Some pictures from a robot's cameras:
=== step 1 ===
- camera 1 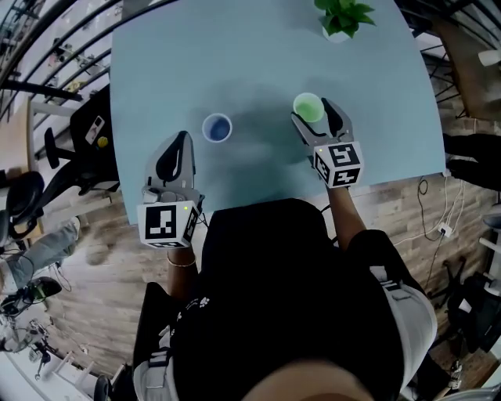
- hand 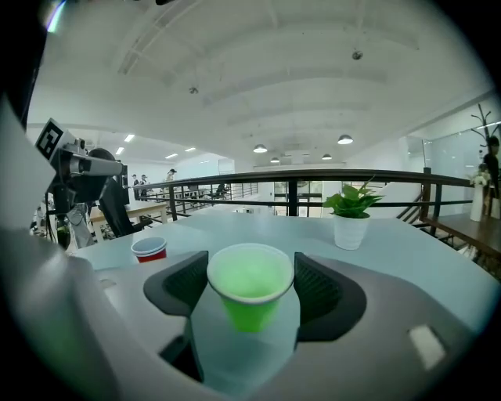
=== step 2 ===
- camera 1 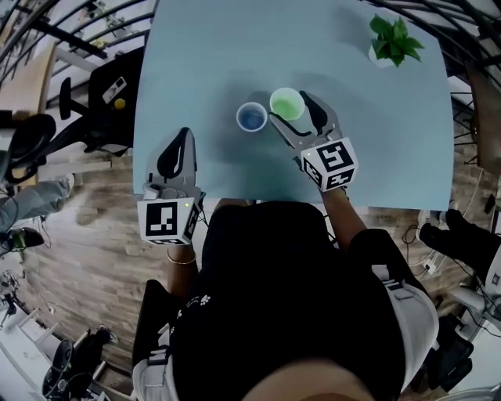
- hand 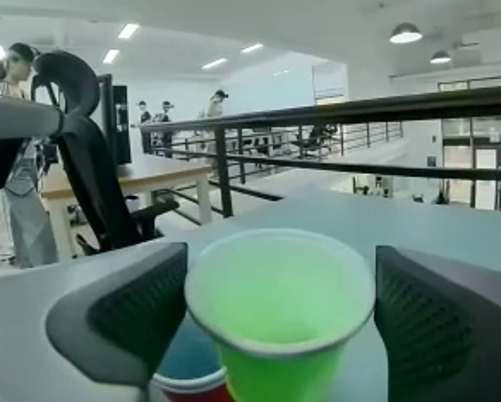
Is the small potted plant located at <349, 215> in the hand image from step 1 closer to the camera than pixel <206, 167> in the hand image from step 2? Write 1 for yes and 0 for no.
1
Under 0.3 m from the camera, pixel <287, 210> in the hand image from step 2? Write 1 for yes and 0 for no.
0
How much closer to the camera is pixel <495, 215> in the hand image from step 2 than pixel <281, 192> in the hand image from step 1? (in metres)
7.95
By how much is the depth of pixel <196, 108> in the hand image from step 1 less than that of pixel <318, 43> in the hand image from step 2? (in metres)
1.17
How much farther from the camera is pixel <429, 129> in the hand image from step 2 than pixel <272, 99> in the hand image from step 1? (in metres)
3.11
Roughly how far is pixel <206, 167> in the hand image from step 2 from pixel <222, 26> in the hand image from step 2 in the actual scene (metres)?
2.82
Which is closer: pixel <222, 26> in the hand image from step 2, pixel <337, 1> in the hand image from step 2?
pixel <222, 26> in the hand image from step 2
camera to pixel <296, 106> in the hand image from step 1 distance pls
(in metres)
3.50
